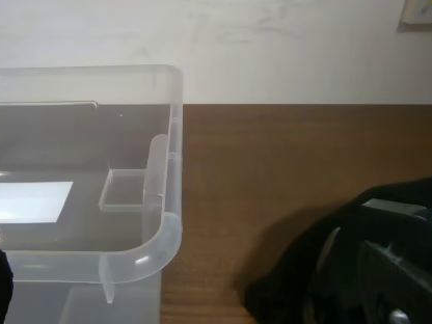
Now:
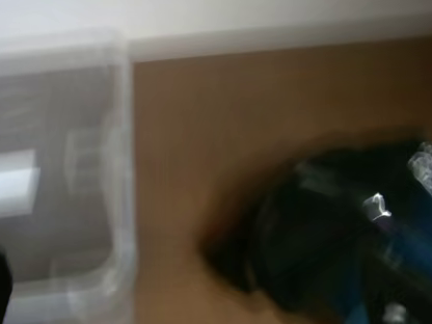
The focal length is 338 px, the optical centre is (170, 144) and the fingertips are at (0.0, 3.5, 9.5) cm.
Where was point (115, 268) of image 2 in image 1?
[153, 247]
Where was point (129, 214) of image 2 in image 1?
[175, 196]
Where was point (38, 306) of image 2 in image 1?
[66, 263]
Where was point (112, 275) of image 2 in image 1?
[150, 251]
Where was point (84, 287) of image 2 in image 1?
[116, 258]
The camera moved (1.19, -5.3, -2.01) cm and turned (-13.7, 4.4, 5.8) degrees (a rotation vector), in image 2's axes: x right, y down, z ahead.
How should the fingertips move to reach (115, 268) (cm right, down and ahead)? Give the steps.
In image 1: (153, 247)
Lens distortion: small
Corrected for the turn = (153, 247) rotated by (13.7, -4.4, -5.8) degrees = (134, 166)
Shift in y = 166 - 268 = -102 px
Pixels from centre = 166 - 144 = 22 px
Depth = (focal length * move down - pixels from centre * move ahead) / shift = (338 * (-5.3) - 22 * (-2.01)) / (-102) = (-1791.4 - (-44.22)) / (-102) = -1747.18 / (-102) = 17.1 cm
Right of the camera = (x - centre x) * depth / focal length = (115 - 170) * 17.1 / 338 = -2.8 cm
Down from the camera = (y - centre y) * depth / focal length = (268 - 144) * 17.1 / 338 = 6.3 cm
Offset = (right, down, depth) - fingertips = (-2.8, 6.3, 17.1) - (0.0, 3.5, 9.5) = (-2.8, 2.8, 7.6) cm
Between the fingers? no
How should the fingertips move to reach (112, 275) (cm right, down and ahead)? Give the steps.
In image 1: (150, 251)
Lens distortion: small
Corrected for the turn = (150, 251) rotated by (13.7, -4.4, -5.8) degrees = (132, 170)
Shift in y = 170 - 275 = -105 px
Pixels from centre = 170 - 144 = 26 px
Depth = (focal length * move down - pixels from centre * move ahead) / shift = (338 * (-5.3) - 26 * (-2.01)) / (-105) = (-1791.4 - (-52.26)) / (-105) = -1739.14 / (-105) = 16.6 cm
Right of the camera = (x - centre x) * depth / focal length = (112 - 170) * 16.6 / 338 = -2.8 cm
Down from the camera = (y - centre y) * depth / focal length = (275 - 144) * 16.6 / 338 = 6.4 cm
Offset = (right, down, depth) - fingertips = (-2.8, 6.4, 16.6) - (0.0, 3.5, 9.5) = (-2.8, 2.9, 7.1) cm
Between the fingers? no
